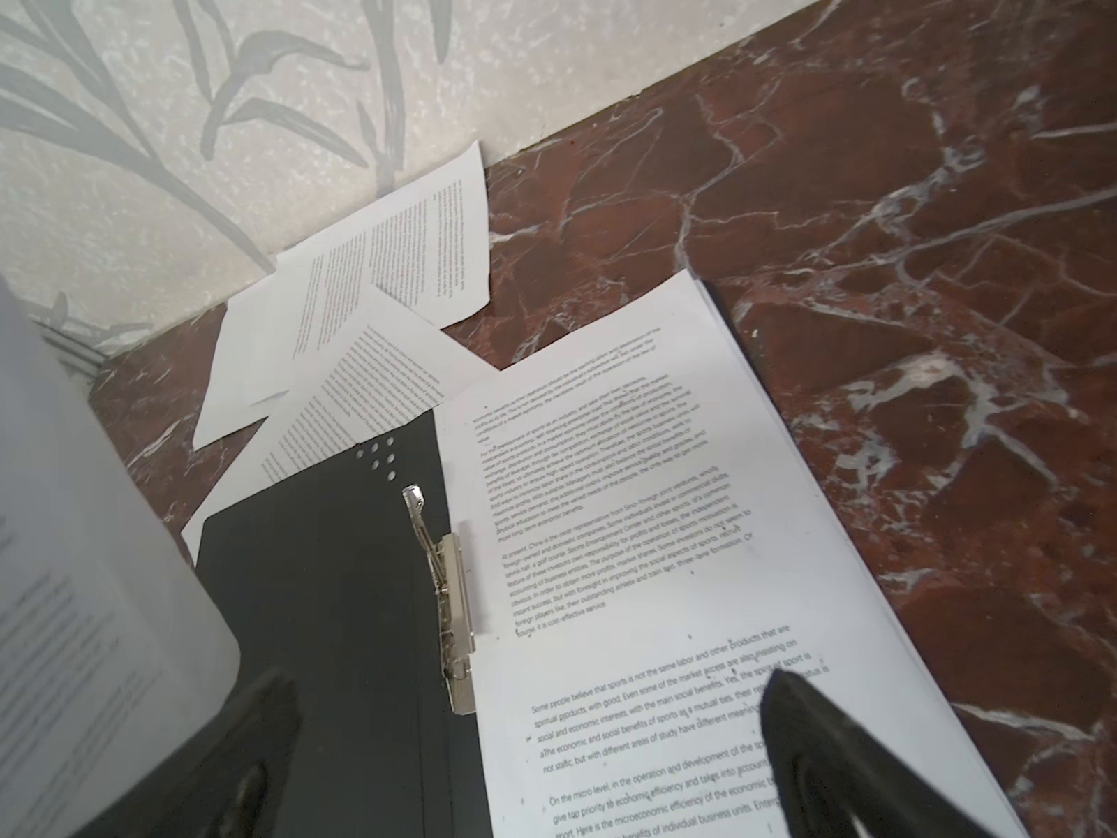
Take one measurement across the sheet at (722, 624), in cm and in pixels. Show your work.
Physical span: about 21.8 cm
Edge pixels: (484, 766), (852, 548)
Apparent span = sqrt((852 - 484)^2 + (766 - 548)^2) = 428 px
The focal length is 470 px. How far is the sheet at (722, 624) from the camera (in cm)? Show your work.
Distance from the camera = focal length * physical span / apparent span = 470 * 21.8 / 428 = 23.9 cm
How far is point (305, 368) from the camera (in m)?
0.482
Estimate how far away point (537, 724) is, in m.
0.255
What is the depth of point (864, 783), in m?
0.066
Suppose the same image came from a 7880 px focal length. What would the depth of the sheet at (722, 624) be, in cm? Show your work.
Distance from the camera = focal length * physical span / apparent span = 7880 * 21.8 / 428 = 401.4 cm
